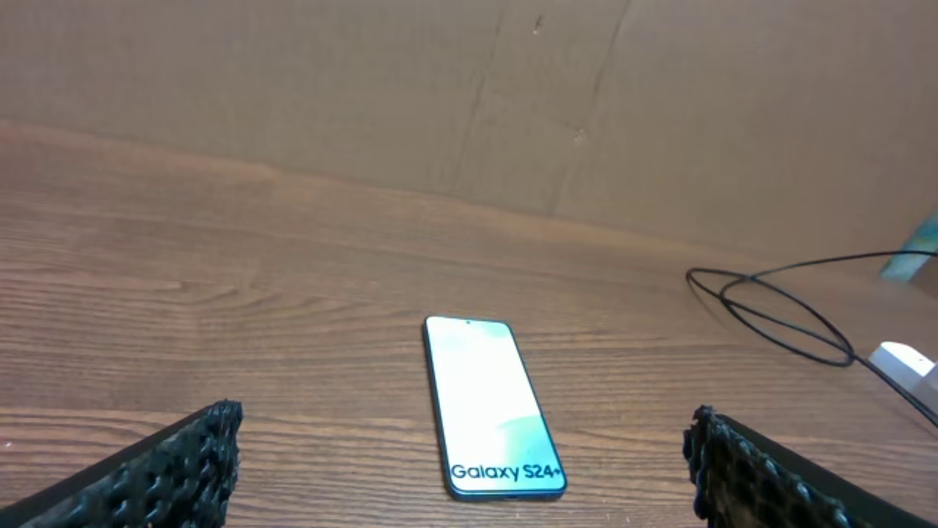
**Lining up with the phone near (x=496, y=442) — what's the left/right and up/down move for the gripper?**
0.017 m right and 0.159 m down to line up with the phone near (x=496, y=442).

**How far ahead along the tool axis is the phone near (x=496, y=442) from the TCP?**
Roughly 0.149 m.

